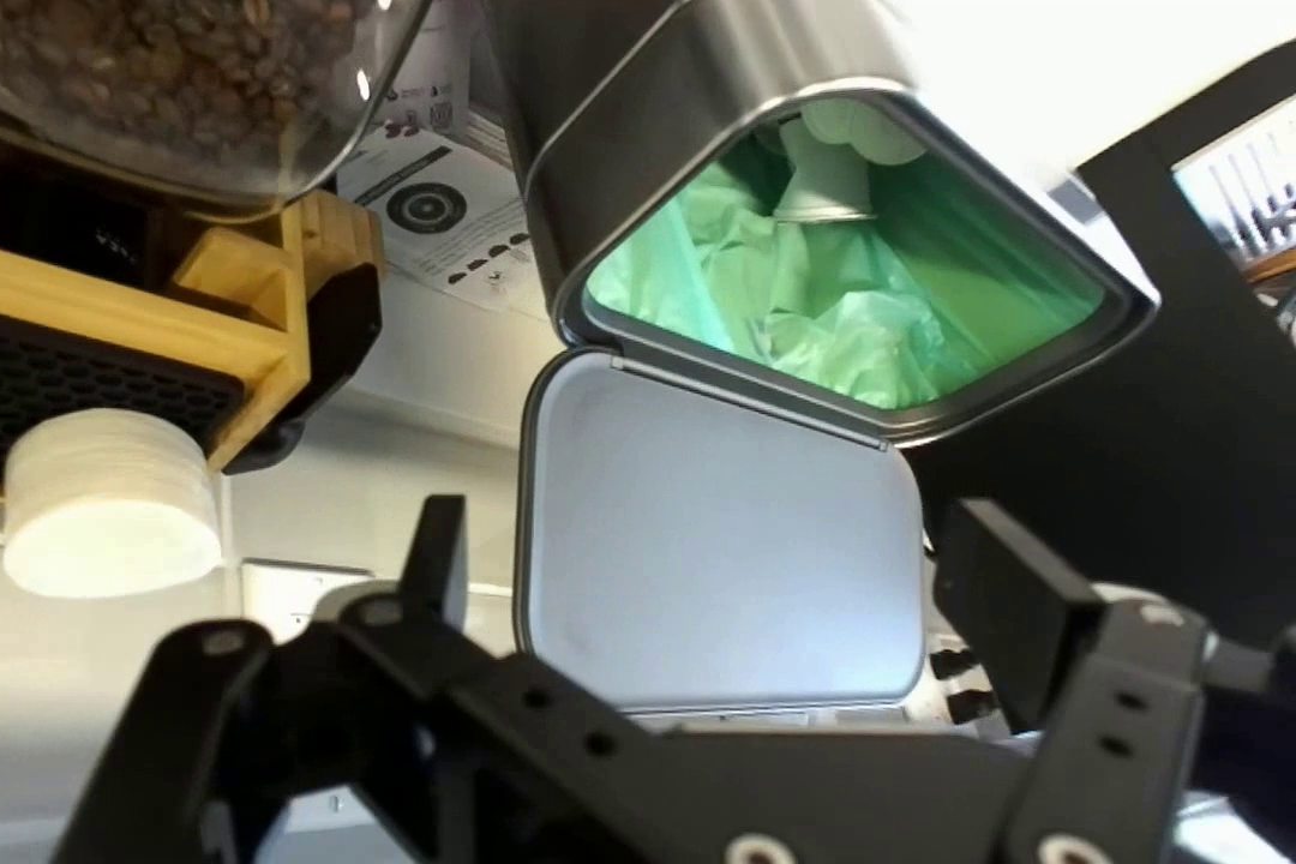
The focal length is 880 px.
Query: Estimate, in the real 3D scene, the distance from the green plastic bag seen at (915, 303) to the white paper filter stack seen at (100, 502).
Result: 34 cm
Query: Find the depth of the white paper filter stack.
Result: 27 cm
